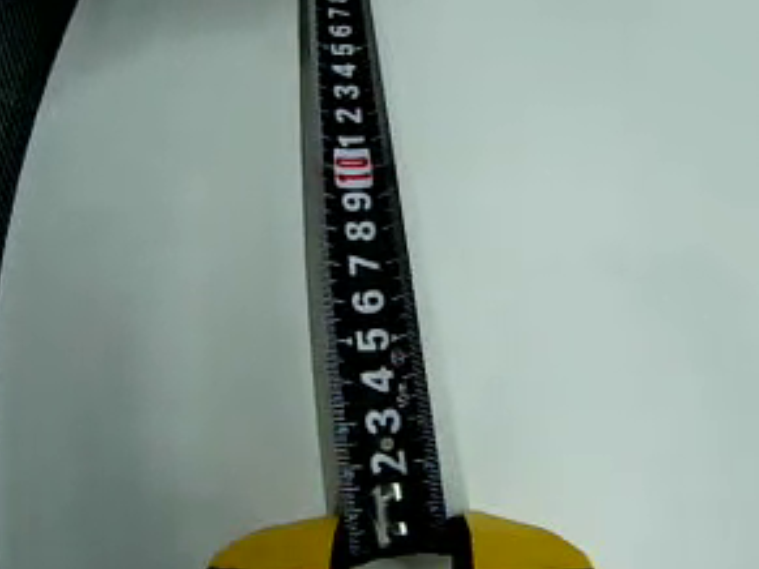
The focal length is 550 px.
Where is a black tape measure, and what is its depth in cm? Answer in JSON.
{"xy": [371, 361], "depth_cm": 12.9}
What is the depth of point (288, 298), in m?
0.148
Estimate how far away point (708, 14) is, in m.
0.205
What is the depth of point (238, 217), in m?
0.159
